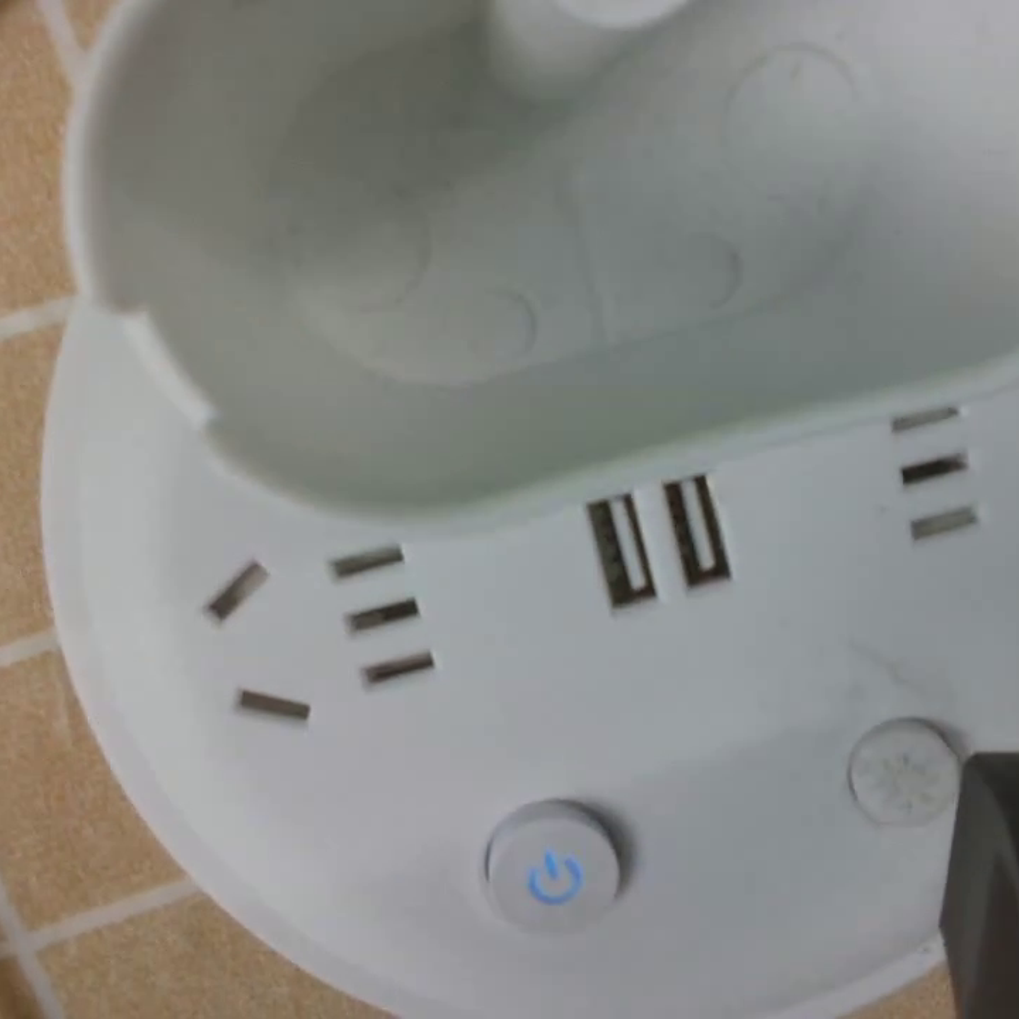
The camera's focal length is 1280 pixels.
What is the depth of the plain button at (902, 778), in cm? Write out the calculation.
True size ≈ 1.4 cm
Opposite edges: (896, 825), (911, 719)
Size in pixels = √((911 - 896)² + (825 - 719)²) = 107 px
Depth = focal length · true size / size in pixels = 1280 · 1.4 / 107 = 16.7 cm
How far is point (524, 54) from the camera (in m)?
0.126
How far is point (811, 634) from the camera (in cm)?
15.0
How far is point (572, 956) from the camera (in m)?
0.156
